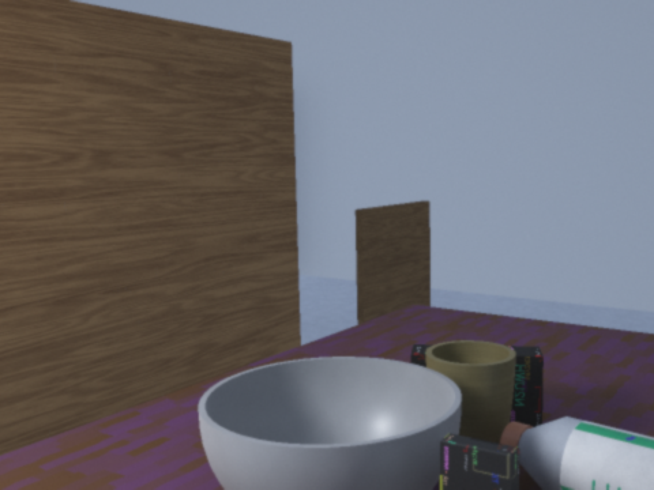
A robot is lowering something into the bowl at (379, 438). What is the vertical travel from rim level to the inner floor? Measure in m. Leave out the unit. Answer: 0.071
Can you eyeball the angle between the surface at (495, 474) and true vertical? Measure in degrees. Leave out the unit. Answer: 0
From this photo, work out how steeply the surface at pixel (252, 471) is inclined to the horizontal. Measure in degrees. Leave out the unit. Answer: 83
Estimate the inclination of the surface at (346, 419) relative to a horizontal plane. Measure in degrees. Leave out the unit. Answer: 61
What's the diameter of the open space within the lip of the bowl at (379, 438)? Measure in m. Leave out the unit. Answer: 0.161
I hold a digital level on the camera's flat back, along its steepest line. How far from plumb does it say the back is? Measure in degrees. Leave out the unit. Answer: 7
